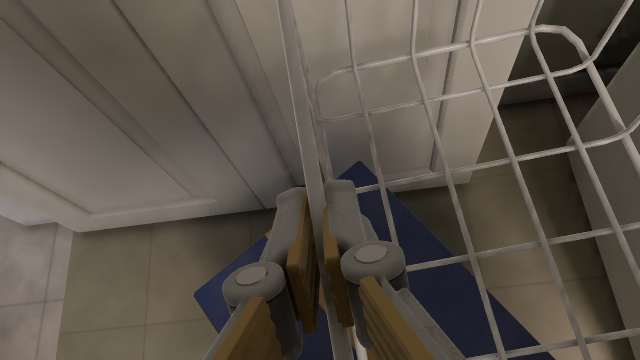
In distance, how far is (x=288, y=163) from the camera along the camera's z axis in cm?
83.7

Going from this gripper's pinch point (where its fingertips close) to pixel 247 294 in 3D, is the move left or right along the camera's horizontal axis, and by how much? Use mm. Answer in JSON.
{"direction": "left", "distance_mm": 19}

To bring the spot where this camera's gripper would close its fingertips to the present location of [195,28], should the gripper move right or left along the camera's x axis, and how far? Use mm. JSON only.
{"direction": "left", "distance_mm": 134}

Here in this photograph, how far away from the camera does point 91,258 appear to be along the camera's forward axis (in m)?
1.040

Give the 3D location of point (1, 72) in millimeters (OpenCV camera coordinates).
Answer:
(-368, -124, 541)

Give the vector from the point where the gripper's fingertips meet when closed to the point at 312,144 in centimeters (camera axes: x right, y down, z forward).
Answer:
(-0.3, -3.1, -0.2)

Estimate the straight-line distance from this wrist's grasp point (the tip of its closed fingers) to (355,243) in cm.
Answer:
4.0

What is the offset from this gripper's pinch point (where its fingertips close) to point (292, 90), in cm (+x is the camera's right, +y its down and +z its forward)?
(-1.1, -5.3, 0.9)

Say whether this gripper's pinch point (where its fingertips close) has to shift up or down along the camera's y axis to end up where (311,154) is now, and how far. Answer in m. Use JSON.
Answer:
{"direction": "up", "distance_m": 0.028}

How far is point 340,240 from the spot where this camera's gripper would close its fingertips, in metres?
0.036

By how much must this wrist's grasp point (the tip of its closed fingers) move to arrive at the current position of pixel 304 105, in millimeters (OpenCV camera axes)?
(-6, -46, 4)

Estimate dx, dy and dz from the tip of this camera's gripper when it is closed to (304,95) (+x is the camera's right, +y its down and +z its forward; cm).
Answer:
(-0.6, -5.1, 0.7)

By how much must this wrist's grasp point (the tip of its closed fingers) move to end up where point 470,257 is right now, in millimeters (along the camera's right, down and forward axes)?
(94, 30, 123)

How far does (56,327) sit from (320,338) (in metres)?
0.695

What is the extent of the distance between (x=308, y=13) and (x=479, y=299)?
1.296ft

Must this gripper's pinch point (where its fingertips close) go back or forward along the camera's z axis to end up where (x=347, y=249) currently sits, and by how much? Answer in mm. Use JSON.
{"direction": "back", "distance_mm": 38}

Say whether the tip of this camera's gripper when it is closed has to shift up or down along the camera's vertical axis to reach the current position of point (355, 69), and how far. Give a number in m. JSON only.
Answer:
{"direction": "up", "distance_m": 0.103}

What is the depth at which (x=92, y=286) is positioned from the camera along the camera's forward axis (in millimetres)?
1014

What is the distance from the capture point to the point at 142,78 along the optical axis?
0.571m
